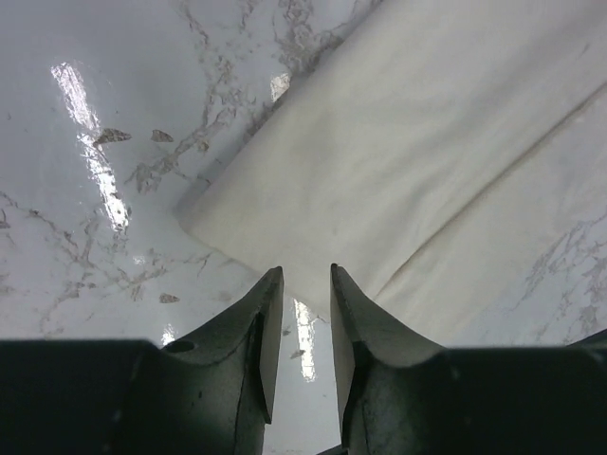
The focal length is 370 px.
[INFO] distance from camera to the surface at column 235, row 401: 0.061 meters
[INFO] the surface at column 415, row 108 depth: 0.207 meters
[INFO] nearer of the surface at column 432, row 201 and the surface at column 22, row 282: The surface at column 22, row 282
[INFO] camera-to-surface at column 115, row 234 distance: 0.179 meters
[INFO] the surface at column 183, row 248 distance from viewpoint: 0.196 meters
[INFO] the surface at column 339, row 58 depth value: 0.179 meters
